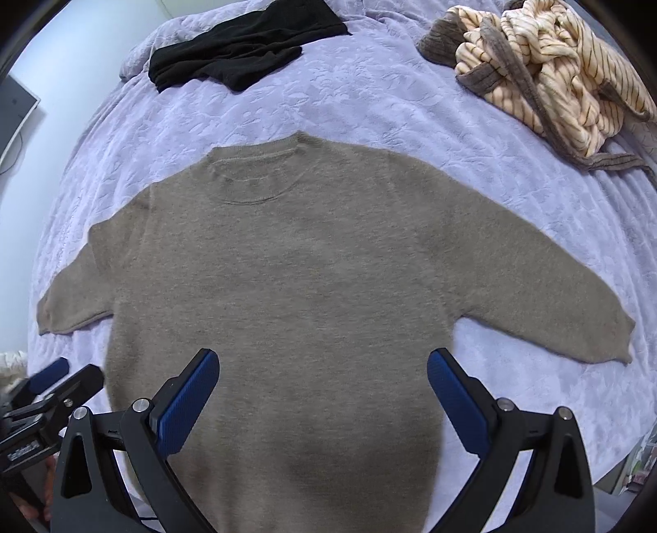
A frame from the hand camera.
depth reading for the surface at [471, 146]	24.6 cm
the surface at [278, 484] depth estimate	18.1 cm
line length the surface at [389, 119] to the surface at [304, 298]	24.7 cm
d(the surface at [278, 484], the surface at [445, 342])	21.2 cm
